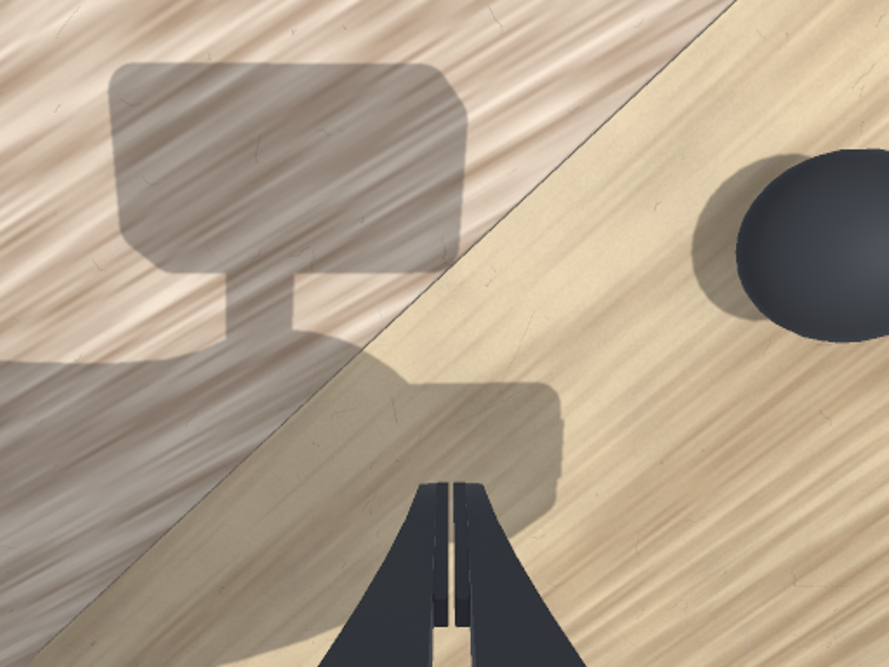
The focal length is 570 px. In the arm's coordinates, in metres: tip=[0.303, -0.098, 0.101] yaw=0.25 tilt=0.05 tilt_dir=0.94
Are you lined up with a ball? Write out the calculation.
Ball: at (822, 247)
Spot straight below the gripper: (444, 398)
Offset right in the picture ≈ 0.069 m
Offset up in the picture ≈ 0.044 m
Picture right, in the arm's axes = (cos(yaw), sin(yaw)) = (cos(0.25), sin(0.25)) = (0.969, 0.247)
Picture up, in the arm's axes = (-sin(yaw), cos(yaw)) = (-0.247, 0.969)
Move = offset right × picture right + offset up × picture up = 0.069 × (0.969, 0.247) + 0.044 × (-0.247, 0.969) = (0.056, 0.060) m
Goal = tip + move = (0.303, -0.098) + (0.056, 0.060) = (0.359, -0.038) m
Length of the move = √(0.056² + 0.060²) = 0.082 m
Lined up (within 0.02 m)? 0.082 ≥ 0.02, so no
